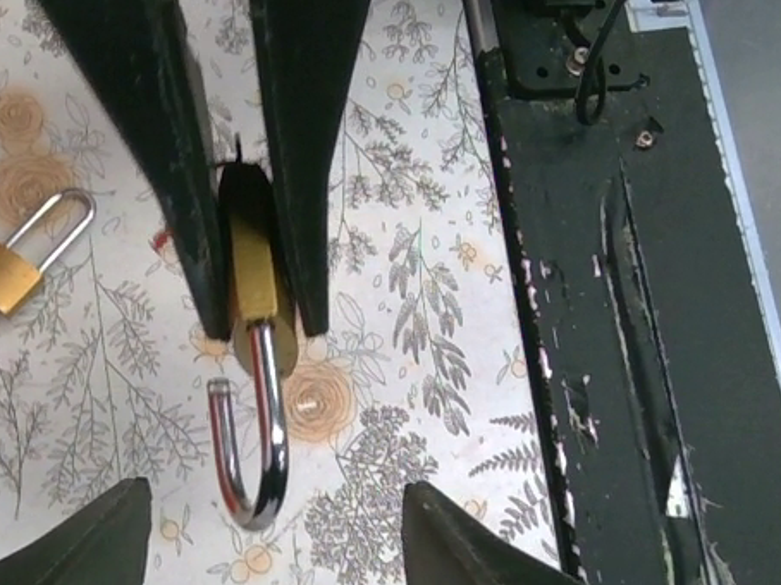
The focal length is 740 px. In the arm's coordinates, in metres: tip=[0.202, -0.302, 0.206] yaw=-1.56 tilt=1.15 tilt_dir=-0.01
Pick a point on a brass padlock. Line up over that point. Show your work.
Brass padlock: at (2, 279)
Spot straight below the gripper: (276, 493)
Gap right in the image: about -0.121 m
Gap up in the image: about 0.122 m
Image right, in the arm's axes = (cos(yaw), sin(yaw)) = (cos(-1.56), sin(-1.56)) = (0.011, -1.000)
Image up, in the arm's axes = (-sin(yaw), cos(yaw)) = (1.000, 0.011)
Move = gap right * image right + gap up * image up = -0.121 * (0.011, -1.000) + 0.122 * (1.000, 0.011) = (0.121, 0.122) m
Goal = tip + move = (0.202, -0.302) + (0.121, 0.122) = (0.323, -0.180) m
Distance to move = sqrt(0.121^2 + 0.122^2) = 0.172 m
Lined up already (within 0.02 m)? 0.172 >= 0.02, so no
